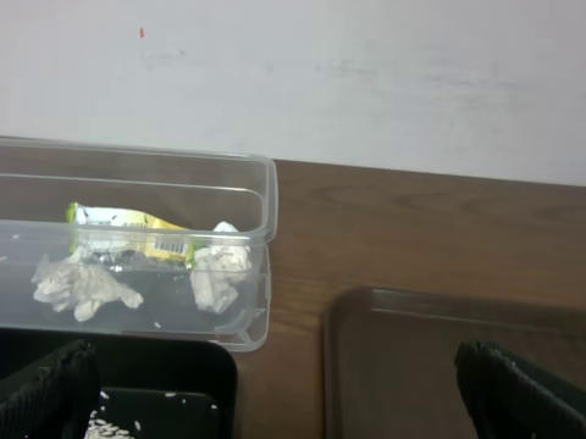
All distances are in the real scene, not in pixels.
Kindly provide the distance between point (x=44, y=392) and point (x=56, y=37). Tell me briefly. Point (x=44, y=392) and point (x=56, y=37) sit about 59.3 centimeters from each other.
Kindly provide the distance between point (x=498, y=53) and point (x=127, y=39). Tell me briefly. Point (x=498, y=53) and point (x=127, y=39) sit about 49.5 centimeters from each other.
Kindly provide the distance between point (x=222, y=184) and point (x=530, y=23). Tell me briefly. Point (x=222, y=184) and point (x=530, y=23) sit about 45.6 centimeters from each other.
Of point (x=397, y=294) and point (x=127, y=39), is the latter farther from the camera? Yes
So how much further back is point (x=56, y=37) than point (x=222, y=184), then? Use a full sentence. Relative to the camera, point (x=56, y=37) is deeper than point (x=222, y=184) by 16.0 centimeters.
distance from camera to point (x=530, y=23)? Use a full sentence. In this image, the depth of point (x=530, y=23) is roughly 51.6 centimeters.
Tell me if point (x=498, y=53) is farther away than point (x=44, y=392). Yes
